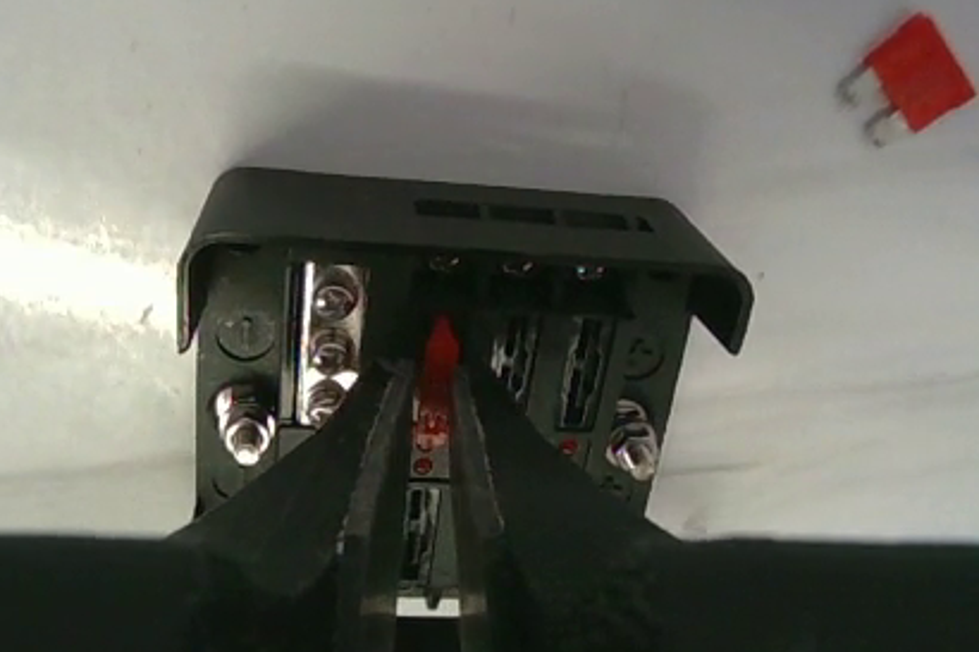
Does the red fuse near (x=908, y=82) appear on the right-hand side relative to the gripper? yes
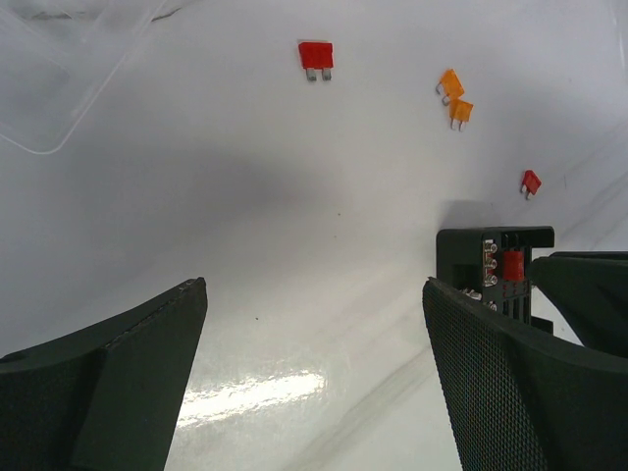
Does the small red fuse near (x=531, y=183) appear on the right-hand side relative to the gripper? yes
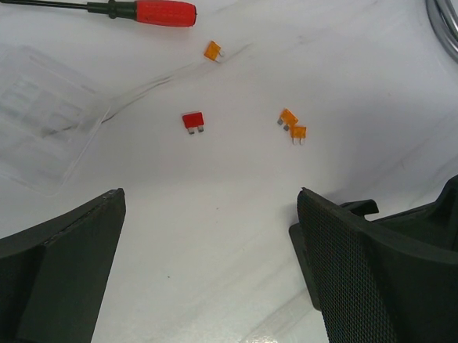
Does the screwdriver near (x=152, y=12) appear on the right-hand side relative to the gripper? no
